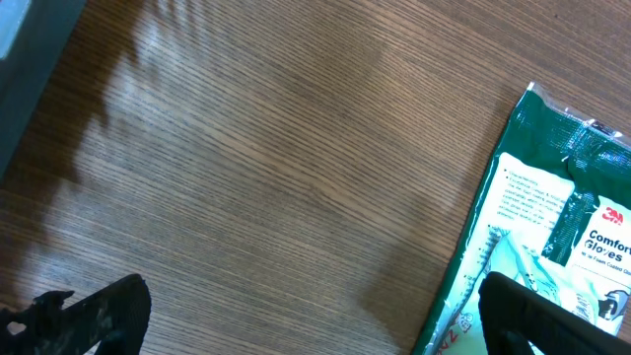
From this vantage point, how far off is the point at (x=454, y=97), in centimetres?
19.8 cm.

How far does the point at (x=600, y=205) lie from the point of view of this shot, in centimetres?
20.5 cm.

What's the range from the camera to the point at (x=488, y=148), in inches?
8.0 in.

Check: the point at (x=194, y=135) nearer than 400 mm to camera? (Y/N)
Y.

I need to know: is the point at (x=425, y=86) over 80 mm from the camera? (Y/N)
Y.

